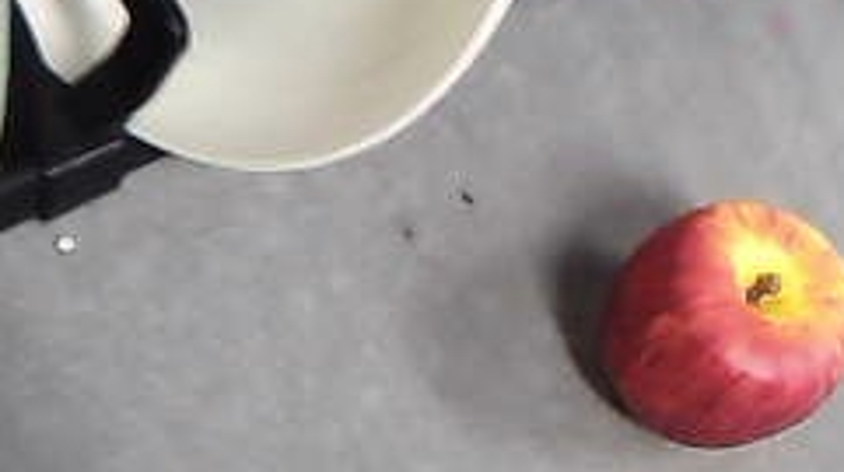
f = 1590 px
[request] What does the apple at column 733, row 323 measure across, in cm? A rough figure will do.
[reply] ~8 cm
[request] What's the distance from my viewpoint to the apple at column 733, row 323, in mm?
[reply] ~442 mm
